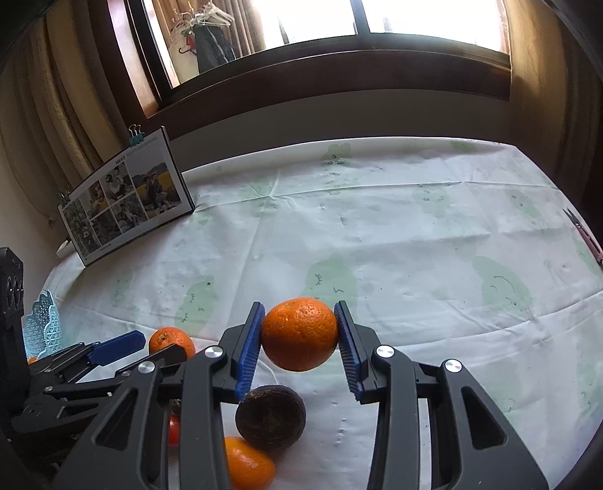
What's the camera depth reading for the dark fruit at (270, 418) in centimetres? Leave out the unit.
10
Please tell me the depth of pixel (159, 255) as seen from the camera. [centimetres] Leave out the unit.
27
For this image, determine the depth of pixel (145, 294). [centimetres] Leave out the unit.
22
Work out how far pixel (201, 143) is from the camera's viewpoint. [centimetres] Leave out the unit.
62
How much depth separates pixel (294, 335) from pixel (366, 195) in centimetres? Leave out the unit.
15
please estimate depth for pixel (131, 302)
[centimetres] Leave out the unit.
22
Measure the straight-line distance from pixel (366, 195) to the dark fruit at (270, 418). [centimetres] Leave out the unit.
23
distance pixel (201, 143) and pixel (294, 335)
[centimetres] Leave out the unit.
70
